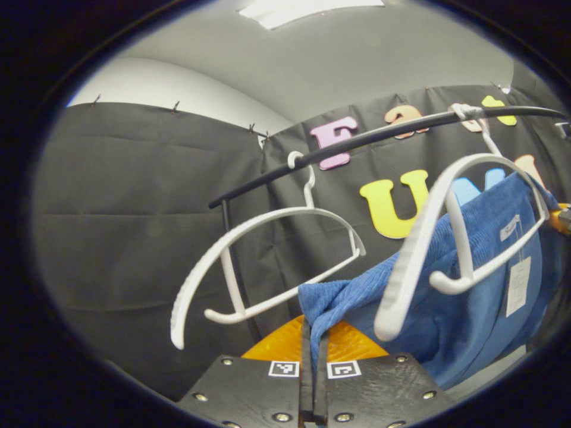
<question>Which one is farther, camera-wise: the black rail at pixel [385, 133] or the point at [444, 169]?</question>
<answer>The point at [444, 169].</answer>
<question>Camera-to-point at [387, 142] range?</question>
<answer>~75.8cm.</answer>
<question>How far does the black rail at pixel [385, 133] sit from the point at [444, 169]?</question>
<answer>~69.2cm.</answer>
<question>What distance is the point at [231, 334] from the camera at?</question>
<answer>~60.7cm.</answer>
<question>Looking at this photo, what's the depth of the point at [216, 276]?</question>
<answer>~69.4cm.</answer>
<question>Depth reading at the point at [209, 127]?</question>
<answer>~96.2cm.</answer>
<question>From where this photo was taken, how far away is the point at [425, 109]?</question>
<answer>~66.3cm.</answer>
